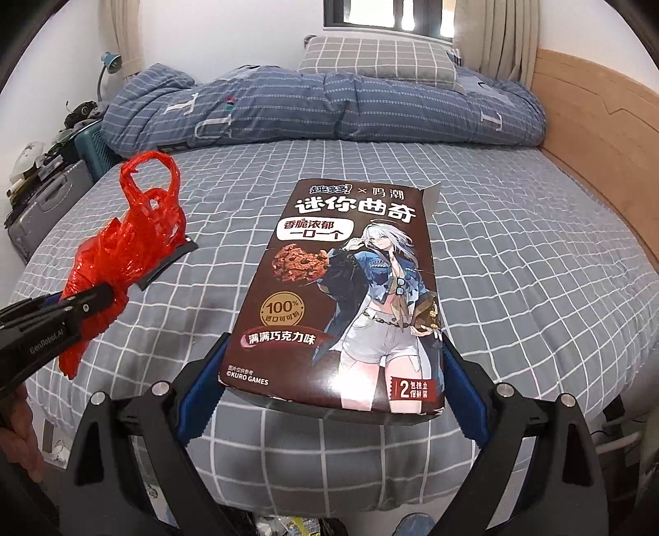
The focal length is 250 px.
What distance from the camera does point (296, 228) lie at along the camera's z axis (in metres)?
0.141

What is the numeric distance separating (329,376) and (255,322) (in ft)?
0.129

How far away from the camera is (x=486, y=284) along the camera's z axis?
12.00 inches

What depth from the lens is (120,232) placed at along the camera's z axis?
0.137 metres

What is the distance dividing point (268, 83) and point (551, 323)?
0.897m

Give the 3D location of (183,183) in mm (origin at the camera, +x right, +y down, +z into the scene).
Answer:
(-392, -221, 546)

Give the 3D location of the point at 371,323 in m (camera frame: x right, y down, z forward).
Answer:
(0.015, 0.022, 0.103)

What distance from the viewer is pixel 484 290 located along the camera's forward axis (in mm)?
298

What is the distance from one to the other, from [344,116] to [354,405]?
782 mm

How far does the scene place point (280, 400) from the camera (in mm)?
84

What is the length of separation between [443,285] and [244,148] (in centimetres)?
71.2

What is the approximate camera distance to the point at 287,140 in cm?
73.1

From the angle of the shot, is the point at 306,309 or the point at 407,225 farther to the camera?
the point at 407,225

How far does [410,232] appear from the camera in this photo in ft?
0.456

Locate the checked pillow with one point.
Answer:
(375, 59)

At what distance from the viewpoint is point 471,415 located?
2.69 inches

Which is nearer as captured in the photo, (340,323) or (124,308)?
(340,323)

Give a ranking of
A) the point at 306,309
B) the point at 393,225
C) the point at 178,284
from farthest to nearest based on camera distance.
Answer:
the point at 178,284 > the point at 393,225 > the point at 306,309
